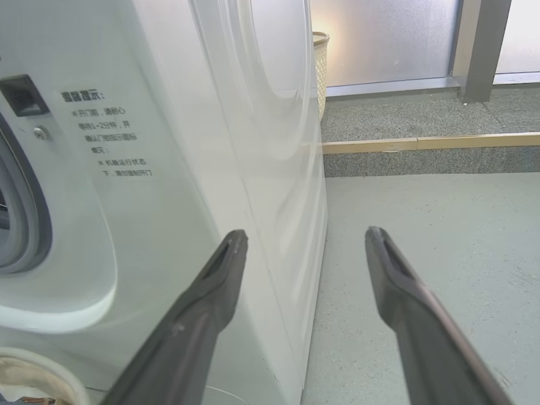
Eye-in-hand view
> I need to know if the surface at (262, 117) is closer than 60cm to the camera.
Yes
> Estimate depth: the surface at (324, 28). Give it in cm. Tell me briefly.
The surface at (324, 28) sits 96.3cm from the camera.
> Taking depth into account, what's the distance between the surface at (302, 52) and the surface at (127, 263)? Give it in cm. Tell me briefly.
The 3D distance between the surface at (302, 52) and the surface at (127, 263) comes to 36.0cm.
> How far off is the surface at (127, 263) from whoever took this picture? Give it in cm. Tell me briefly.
The estimated depth of the surface at (127, 263) from the camera is 22.9cm.
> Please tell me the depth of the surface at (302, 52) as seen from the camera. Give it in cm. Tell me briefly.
From the viewpoint of this photo, the surface at (302, 52) is 42.5cm away.
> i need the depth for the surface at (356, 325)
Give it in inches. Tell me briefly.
Along the camera's viewing axis, the surface at (356, 325) is 21.0in out.
